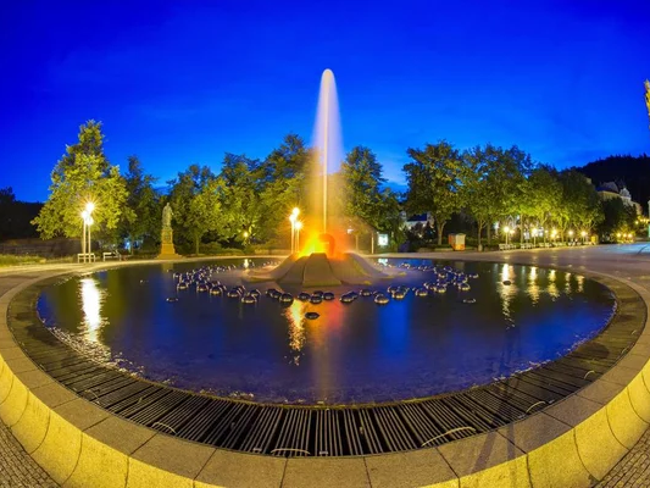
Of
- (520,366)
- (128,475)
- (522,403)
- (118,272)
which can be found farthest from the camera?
(118,272)

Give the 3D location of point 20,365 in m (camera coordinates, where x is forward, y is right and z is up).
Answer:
(6.25, -4.55, -1.81)

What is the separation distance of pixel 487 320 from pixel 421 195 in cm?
4110

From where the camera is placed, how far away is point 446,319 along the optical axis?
1050 cm

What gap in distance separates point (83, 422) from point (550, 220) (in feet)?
271

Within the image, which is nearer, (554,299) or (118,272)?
(554,299)

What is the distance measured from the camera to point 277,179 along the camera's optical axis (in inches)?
1900

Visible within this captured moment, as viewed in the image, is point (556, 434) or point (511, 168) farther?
point (511, 168)

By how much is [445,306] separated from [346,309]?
119 inches

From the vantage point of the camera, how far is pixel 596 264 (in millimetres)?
27141

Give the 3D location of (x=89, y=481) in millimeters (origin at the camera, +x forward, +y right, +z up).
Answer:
(3873, -2186, -2208)

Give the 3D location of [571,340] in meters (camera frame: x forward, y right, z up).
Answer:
(8.15, 5.04, -1.98)

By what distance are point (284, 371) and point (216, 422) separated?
1.92m

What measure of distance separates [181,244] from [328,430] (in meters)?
46.6

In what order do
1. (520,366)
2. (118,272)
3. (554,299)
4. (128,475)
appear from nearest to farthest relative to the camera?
(128,475) < (520,366) < (554,299) < (118,272)

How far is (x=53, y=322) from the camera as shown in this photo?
1058 centimetres

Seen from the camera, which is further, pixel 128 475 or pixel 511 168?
pixel 511 168

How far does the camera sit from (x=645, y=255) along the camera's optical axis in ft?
115

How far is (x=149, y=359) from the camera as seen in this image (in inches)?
292

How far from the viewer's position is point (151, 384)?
6.03 m

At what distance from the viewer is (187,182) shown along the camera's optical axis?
47.9 m

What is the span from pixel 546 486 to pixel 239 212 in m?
46.7

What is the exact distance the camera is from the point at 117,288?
56.7 ft
